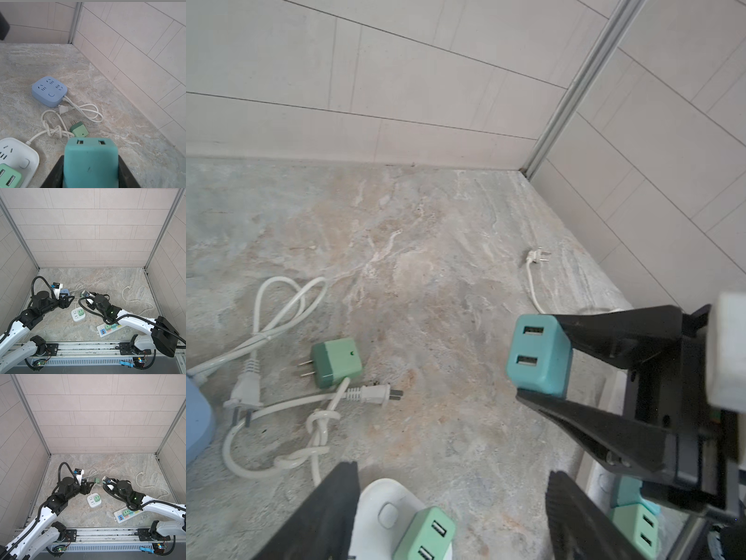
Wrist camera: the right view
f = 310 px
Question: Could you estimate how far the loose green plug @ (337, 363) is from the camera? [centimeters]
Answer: Estimated at 33.3 centimeters.

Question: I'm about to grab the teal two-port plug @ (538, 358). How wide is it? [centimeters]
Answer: 3.8 centimeters, roughly.

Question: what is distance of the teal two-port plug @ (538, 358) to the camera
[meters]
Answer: Somewhere near 0.181 meters.

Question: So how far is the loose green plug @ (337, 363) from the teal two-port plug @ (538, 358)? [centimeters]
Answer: They're about 23.2 centimeters apart.

